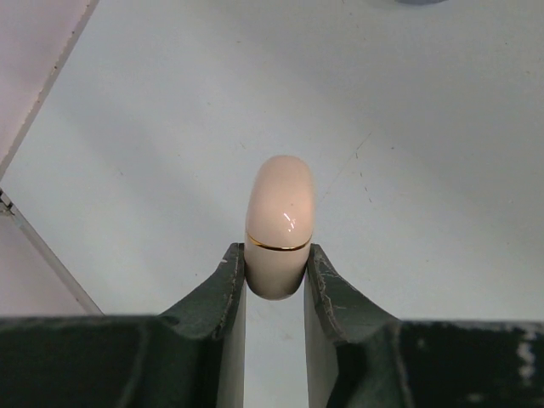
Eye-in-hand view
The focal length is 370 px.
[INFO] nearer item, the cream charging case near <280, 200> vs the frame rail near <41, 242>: The cream charging case
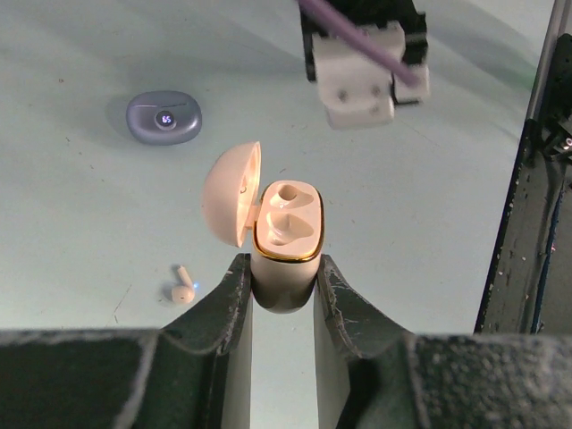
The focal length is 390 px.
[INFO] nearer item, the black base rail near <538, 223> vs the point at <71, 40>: The point at <71, 40>
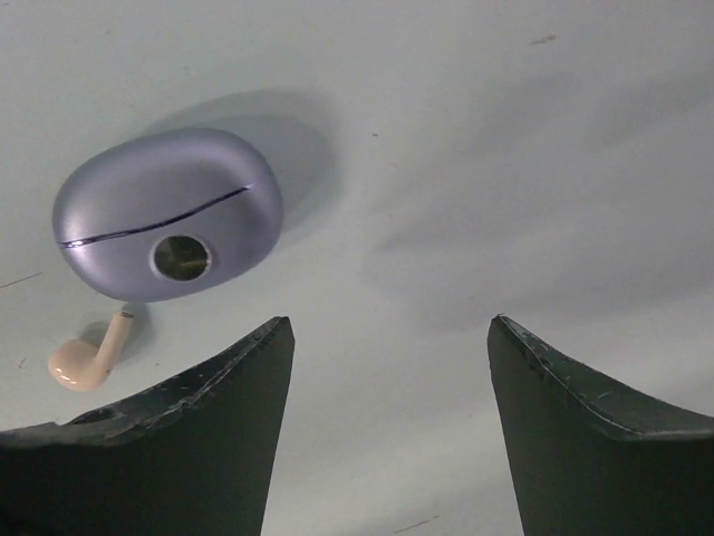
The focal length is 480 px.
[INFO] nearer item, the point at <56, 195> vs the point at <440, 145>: The point at <56, 195>
